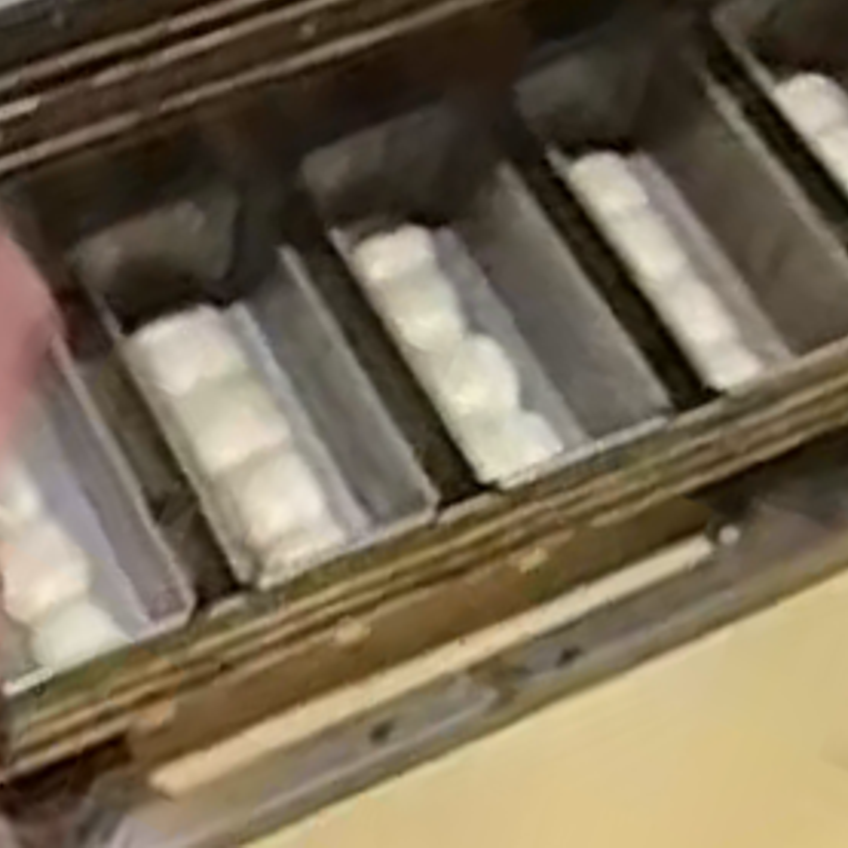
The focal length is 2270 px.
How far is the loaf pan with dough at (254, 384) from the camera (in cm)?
111.8
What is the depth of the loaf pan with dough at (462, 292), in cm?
114.9
